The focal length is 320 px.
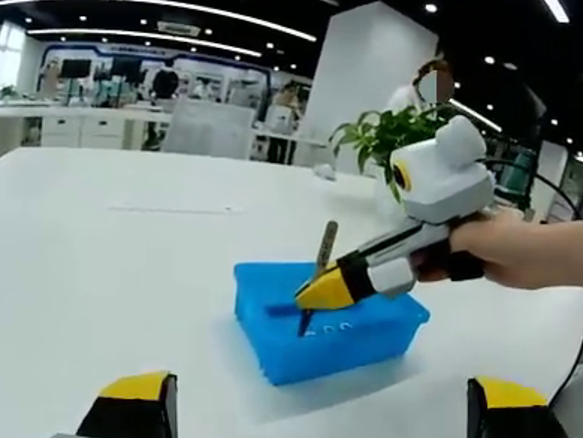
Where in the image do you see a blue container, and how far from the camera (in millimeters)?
(331, 347), 234 millimeters

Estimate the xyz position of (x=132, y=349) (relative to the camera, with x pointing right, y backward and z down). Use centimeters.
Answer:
(-14.2, -23.4, 11.1)

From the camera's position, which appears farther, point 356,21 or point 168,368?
point 356,21

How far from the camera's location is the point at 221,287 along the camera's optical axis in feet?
1.19

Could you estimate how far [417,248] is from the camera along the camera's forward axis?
22.0cm

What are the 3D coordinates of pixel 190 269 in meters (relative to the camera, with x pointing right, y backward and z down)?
(-0.128, -0.382, 0.063)

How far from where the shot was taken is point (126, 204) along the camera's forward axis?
540 millimetres

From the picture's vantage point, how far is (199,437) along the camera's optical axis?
0.564ft

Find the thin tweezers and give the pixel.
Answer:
(326, 242)

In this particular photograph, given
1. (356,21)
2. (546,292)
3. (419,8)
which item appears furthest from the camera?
(356,21)

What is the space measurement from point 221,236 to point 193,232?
0.05 m

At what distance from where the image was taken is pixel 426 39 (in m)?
3.00

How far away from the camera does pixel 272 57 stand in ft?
15.69

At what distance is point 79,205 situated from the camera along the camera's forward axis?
1.582 ft

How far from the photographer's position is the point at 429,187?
0.22 metres

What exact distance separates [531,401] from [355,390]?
0.659 ft

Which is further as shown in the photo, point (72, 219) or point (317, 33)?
point (317, 33)

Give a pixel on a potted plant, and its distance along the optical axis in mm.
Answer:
(390, 136), 746 mm

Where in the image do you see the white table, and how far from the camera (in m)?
(56, 287), 0.270 m

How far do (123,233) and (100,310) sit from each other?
0.19 m

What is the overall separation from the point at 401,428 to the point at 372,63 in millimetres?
3345
